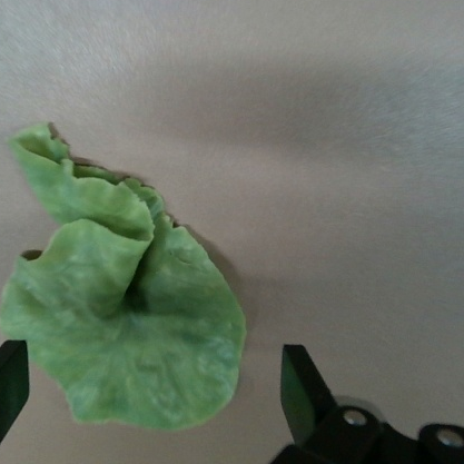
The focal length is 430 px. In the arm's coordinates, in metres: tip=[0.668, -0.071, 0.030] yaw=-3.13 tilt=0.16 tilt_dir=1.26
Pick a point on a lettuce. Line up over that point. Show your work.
Lettuce: at (126, 313)
Spot straight below the gripper: (163, 321)
Error right in the image ≈ -0.017 m
Error up in the image ≈ 0.004 m
Image right, in the arm's axes = (cos(yaw), sin(yaw)) = (cos(-3.13), sin(-3.13)) = (-1.000, -0.012)
Image up, in the arm's axes = (-sin(yaw), cos(yaw)) = (0.012, -1.000)
Move = error right × image right + error up × image up = -0.017 × (-1.000, -0.012) + 0.004 × (0.012, -1.000) = (0.017, -0.004) m
Goal = tip + move = (0.668, -0.071) + (0.017, -0.004) = (0.685, -0.075) m
Length of the move = √(0.017² + (-0.004)²) = 0.017 m
Lined up to begin with (within 0.02 m)? 0.017 < 0.02, so yes
